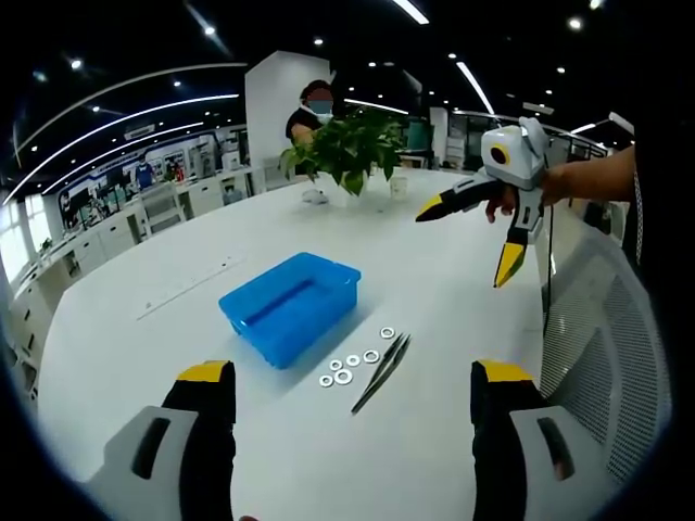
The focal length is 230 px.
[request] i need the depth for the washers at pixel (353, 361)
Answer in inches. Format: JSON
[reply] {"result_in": 9.7}
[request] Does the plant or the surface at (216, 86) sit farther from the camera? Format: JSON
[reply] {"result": "surface at (216, 86)"}
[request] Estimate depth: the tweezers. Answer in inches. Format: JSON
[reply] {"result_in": 9.2}
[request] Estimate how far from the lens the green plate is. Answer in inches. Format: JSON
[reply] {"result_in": null}
